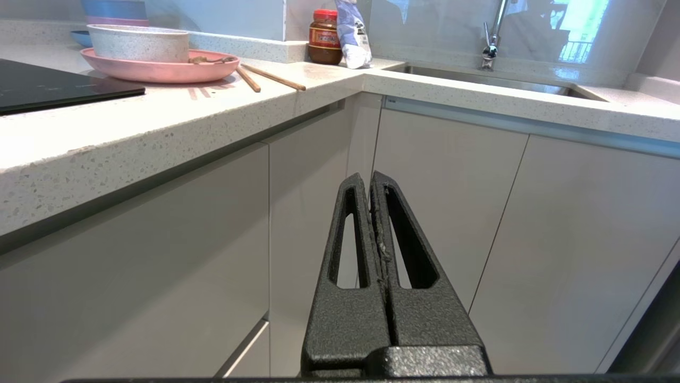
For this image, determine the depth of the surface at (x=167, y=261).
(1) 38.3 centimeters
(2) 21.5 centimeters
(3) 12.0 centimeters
(1) 38.3 centimeters
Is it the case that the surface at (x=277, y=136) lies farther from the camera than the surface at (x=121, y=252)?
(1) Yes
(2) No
(1) Yes
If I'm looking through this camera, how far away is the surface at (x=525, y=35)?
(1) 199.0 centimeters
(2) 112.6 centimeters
(2) 112.6 centimeters
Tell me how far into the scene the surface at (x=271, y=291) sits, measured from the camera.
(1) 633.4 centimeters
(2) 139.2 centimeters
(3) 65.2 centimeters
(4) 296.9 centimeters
(3) 65.2 centimeters
